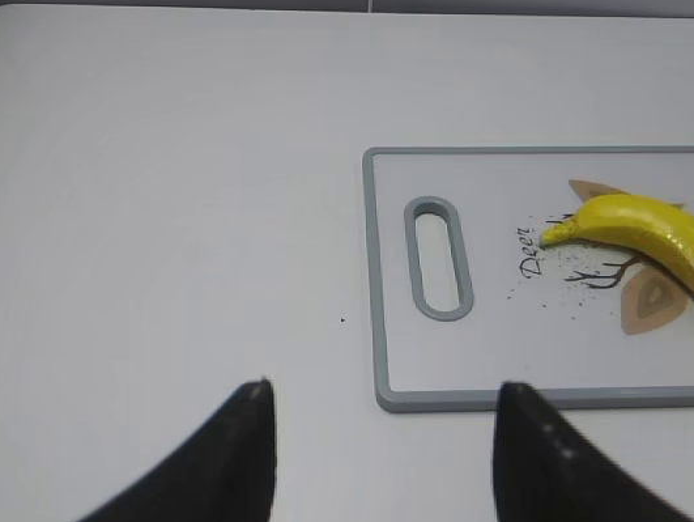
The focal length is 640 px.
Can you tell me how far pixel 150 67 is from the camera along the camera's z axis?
0.604 metres

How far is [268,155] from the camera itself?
0.524 metres

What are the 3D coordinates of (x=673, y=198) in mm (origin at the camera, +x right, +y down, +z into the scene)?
(247, -48, 479)

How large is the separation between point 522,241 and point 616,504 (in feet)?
1.278

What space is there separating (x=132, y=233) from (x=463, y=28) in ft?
1.278

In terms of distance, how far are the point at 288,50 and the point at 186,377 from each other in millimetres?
359

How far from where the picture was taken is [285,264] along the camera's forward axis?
449mm

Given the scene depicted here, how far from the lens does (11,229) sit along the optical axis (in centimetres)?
47.3

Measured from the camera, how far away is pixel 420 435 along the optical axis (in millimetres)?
367

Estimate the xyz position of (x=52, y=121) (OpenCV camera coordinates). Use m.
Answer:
(-0.247, -0.118, 0.554)

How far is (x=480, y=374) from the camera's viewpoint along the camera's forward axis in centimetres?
38.5

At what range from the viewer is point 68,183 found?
0.504 metres

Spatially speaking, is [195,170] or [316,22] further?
[316,22]

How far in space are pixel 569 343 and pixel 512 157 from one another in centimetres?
17.7

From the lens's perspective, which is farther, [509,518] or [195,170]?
[195,170]

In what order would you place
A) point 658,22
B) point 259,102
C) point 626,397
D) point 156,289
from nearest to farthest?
point 626,397, point 156,289, point 259,102, point 658,22

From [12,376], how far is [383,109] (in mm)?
349

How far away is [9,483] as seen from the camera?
353 mm

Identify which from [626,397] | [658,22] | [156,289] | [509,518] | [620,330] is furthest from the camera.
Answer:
[658,22]

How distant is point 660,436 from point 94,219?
0.403 metres

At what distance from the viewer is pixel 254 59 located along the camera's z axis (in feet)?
2.011

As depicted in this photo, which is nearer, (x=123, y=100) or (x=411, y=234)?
(x=411, y=234)

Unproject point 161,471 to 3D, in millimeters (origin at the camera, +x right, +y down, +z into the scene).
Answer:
(-25, 28, 87)
